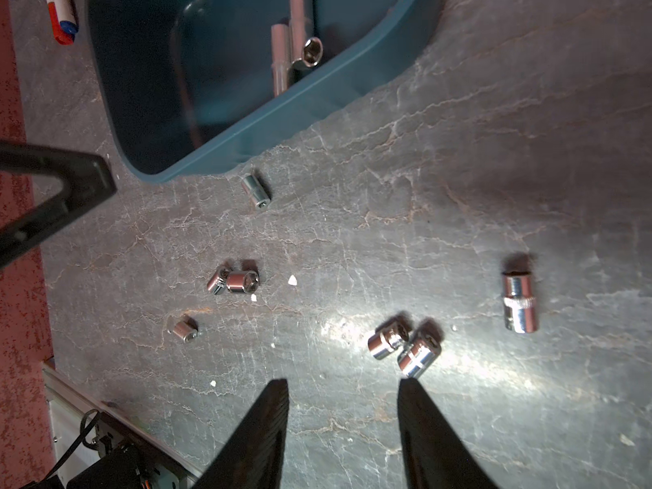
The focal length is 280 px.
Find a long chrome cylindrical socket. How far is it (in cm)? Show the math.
Pixel: (519, 299)
Edge pixels: (517, 272), (522, 332)
Size in the image = sqrt((522 - 517)**2 + (332 - 272)**2) = 60 px
Actual size ~ 3.1 cm
Depth = focal length * actual size / size in the image = 280 * 3.1 / 60 = 14.5 cm
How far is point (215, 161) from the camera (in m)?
0.193
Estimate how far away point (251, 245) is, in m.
0.247
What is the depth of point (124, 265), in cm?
34.5
